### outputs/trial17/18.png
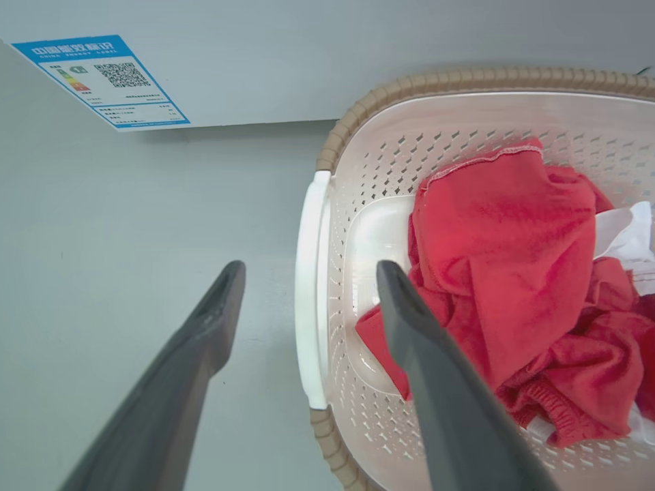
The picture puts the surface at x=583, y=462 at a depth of eight inches.
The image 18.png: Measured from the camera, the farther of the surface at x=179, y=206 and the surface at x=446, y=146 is the surface at x=179, y=206.
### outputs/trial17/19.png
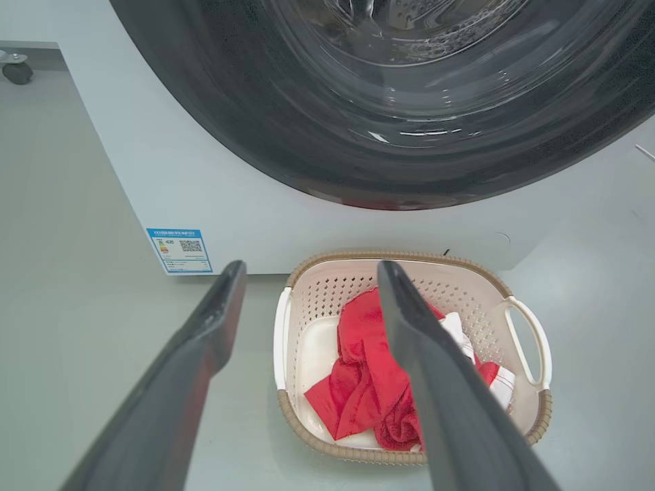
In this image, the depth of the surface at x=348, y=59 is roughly twelve inches.
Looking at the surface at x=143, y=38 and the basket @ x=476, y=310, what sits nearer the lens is the surface at x=143, y=38.
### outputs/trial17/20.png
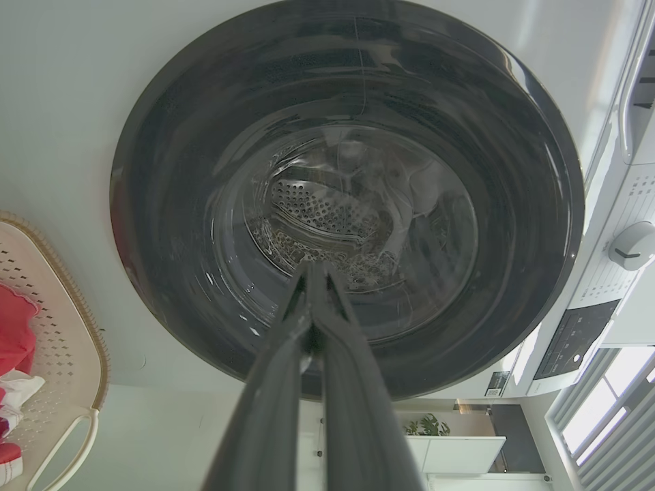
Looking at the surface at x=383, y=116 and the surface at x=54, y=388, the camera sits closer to the surface at x=383, y=116.
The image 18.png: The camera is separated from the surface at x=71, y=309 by eleven inches.
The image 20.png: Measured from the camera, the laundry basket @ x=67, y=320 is fifteen inches away.
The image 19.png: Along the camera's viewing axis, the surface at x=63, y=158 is twenty-seven inches out.
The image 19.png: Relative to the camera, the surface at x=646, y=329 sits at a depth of twenty-five inches.
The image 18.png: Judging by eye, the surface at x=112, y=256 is eleven inches from the camera.
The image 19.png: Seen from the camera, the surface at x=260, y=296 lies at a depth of twenty-two inches.
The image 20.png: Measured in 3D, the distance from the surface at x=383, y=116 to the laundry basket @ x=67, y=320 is seventeen inches.
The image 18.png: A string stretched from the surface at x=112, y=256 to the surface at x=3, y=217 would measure five inches.
